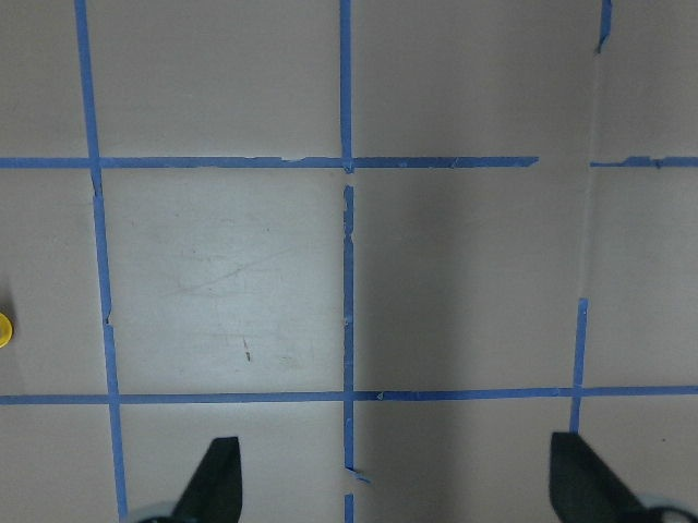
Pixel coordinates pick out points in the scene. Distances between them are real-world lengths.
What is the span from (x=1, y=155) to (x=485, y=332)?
0.504m

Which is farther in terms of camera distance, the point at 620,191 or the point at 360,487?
the point at 360,487

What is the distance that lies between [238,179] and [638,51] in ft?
1.304

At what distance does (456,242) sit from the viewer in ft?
1.672

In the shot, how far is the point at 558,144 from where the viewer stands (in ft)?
1.618

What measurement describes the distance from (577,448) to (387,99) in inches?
16.05

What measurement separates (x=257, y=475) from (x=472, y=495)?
0.777 ft

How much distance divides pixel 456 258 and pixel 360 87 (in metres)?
0.191

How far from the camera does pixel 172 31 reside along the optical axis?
0.464 m

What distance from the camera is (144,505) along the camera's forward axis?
0.554m

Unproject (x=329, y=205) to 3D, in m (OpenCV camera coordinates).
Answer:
(-0.027, -0.054, 0.499)

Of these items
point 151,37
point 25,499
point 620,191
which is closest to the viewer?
point 151,37

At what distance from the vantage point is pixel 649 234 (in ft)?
1.684

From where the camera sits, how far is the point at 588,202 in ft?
1.657

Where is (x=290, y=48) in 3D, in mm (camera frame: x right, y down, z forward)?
(-62, -196, 470)

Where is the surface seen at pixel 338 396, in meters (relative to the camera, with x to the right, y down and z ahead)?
(-0.020, 0.142, 0.536)

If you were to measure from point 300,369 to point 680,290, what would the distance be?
401mm

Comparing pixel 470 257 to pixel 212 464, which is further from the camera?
pixel 470 257

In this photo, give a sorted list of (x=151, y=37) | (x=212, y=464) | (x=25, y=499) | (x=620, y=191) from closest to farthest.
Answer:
(x=212, y=464)
(x=151, y=37)
(x=620, y=191)
(x=25, y=499)

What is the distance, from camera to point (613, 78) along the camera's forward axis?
48.2cm

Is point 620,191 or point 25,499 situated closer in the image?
point 620,191

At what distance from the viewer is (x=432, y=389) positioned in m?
0.539

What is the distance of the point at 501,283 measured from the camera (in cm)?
51.9
